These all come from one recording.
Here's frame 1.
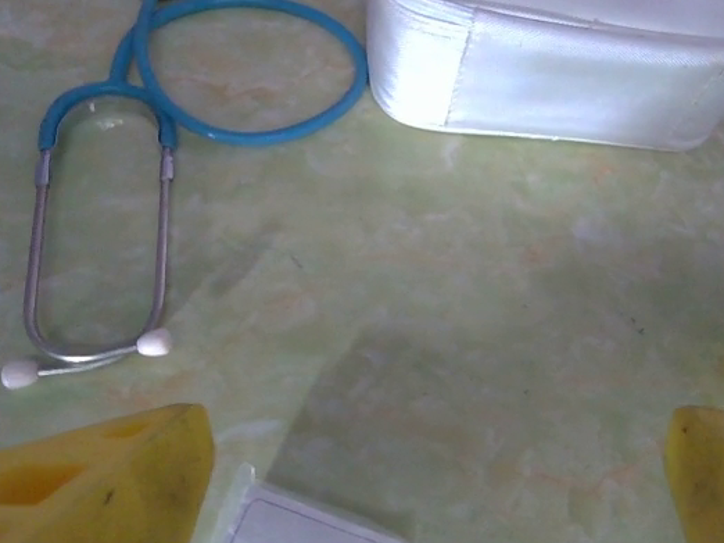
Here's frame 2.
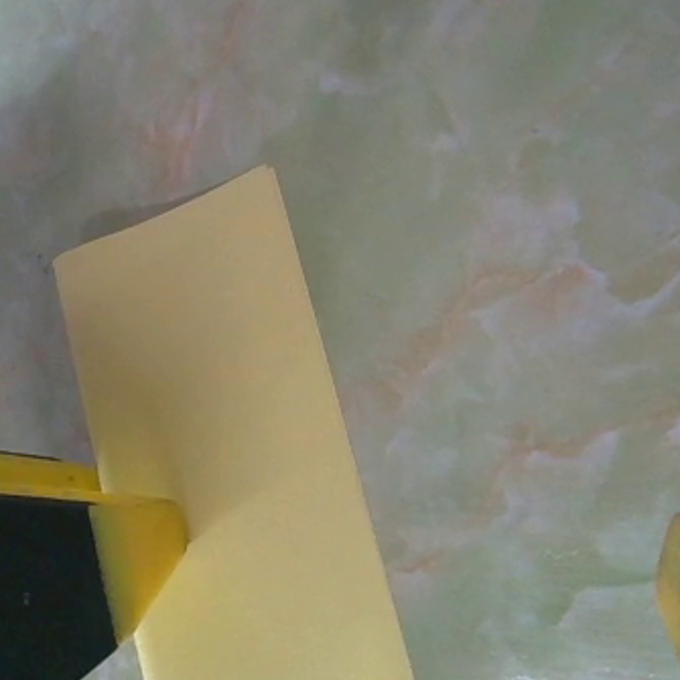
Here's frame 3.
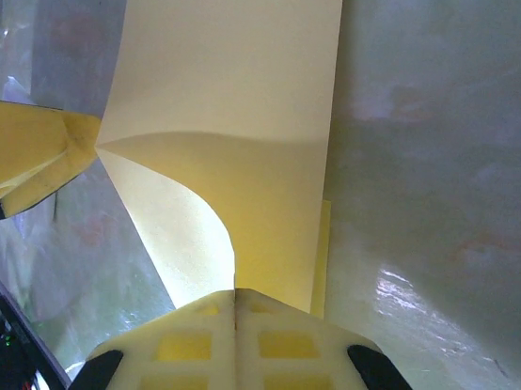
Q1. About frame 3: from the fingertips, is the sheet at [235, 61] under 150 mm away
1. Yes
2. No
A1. 1. Yes

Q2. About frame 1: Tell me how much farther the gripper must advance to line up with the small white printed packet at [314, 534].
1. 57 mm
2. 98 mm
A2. 1. 57 mm

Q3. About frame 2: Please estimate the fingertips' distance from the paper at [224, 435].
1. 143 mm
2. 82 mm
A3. 1. 143 mm

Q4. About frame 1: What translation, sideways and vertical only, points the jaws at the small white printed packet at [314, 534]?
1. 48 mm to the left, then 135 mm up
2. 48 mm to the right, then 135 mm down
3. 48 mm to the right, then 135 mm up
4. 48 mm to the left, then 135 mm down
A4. 4. 48 mm to the left, then 135 mm down

